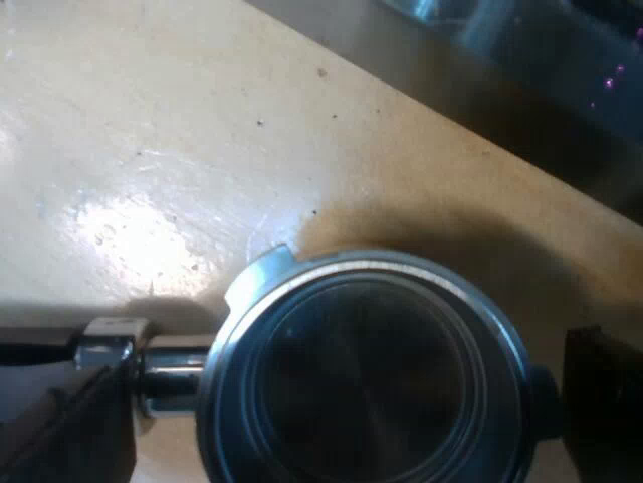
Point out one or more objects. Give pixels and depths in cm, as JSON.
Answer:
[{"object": "metal holder", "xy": [362, 392], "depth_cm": 11.7}]

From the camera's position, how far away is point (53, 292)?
0.499 ft

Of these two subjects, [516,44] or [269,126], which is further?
[269,126]

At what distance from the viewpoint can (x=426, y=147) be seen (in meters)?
0.139

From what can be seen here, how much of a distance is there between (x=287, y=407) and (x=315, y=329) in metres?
0.015

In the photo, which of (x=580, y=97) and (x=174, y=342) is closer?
(x=580, y=97)

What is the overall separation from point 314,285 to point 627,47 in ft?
0.191

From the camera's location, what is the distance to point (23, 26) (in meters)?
0.144

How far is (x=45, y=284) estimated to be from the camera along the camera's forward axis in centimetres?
15.2

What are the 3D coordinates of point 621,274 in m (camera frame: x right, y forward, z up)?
(0.065, 0.139, -0.005)

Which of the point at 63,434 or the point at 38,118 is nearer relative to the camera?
the point at 63,434

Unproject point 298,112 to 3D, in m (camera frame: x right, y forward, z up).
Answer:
(-0.007, 0.141, 0.032)

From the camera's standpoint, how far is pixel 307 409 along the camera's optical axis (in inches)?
4.55

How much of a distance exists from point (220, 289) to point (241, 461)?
0.156 feet

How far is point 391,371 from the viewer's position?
0.117 meters

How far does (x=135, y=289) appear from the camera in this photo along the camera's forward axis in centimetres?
15.0

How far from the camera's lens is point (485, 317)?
0.345 ft

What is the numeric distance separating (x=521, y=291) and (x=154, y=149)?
92 millimetres
